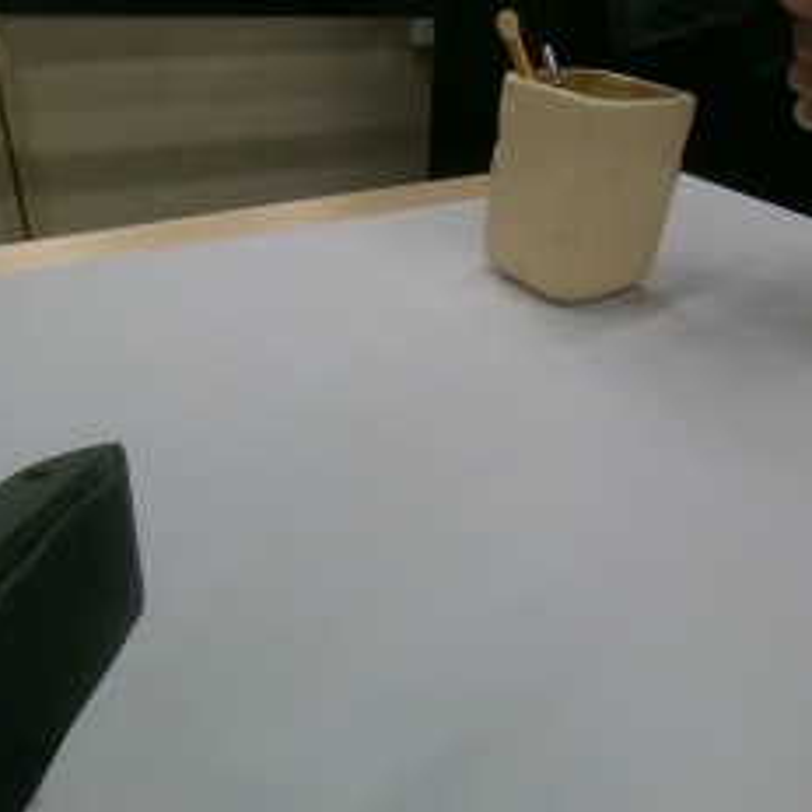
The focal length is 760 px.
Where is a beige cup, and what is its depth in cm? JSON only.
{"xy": [593, 134], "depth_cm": 37.1}
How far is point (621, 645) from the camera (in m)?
0.23
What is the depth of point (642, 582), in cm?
25.1
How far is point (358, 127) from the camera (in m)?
1.74
